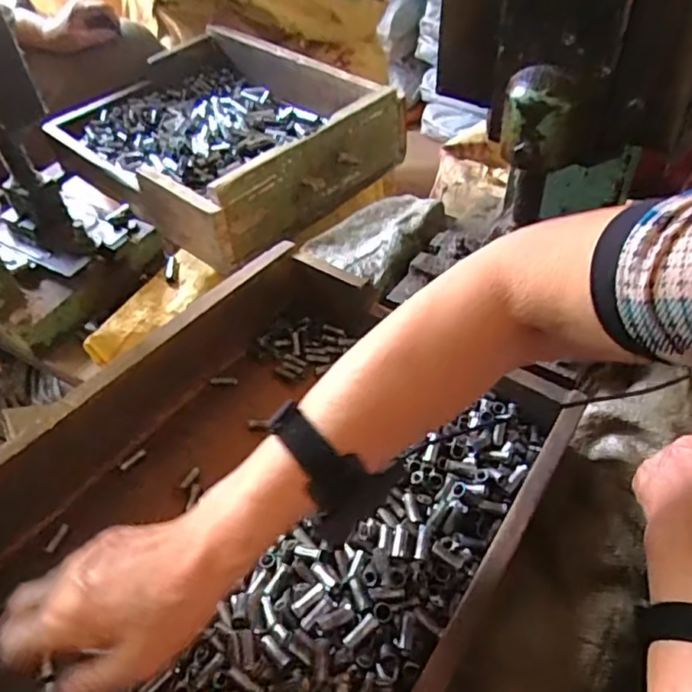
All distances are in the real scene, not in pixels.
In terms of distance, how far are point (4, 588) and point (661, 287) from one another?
46.5 centimetres

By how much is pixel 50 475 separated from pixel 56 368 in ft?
0.800

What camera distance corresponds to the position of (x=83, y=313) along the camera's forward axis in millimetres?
716

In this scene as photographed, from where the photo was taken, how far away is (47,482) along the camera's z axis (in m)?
0.481

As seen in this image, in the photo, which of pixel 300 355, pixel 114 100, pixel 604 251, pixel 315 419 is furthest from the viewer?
pixel 114 100

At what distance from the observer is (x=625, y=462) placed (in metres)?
0.538

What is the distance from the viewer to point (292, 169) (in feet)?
2.468

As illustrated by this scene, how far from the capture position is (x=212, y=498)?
349mm

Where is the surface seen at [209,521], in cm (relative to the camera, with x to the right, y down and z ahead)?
(-7.5, 9.7, 33.1)

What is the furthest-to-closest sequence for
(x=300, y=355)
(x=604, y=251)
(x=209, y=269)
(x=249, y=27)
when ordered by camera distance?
1. (x=249, y=27)
2. (x=209, y=269)
3. (x=300, y=355)
4. (x=604, y=251)

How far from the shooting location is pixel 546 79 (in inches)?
18.66

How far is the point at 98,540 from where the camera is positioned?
35.0cm

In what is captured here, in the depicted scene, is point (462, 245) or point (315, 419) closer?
point (315, 419)

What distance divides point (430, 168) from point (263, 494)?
1556mm

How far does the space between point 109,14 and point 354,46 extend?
46.8 cm

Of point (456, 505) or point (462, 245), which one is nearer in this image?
point (456, 505)

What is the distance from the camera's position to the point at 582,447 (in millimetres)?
574

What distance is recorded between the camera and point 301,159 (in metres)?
0.755

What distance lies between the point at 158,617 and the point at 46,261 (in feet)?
1.786

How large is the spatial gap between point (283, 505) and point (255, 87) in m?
0.912

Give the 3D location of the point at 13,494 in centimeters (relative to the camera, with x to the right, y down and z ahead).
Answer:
(-25.8, 11.5, 46.2)

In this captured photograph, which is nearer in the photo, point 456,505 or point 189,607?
point 189,607

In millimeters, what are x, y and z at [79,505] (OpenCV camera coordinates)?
(-217, 130, 487)
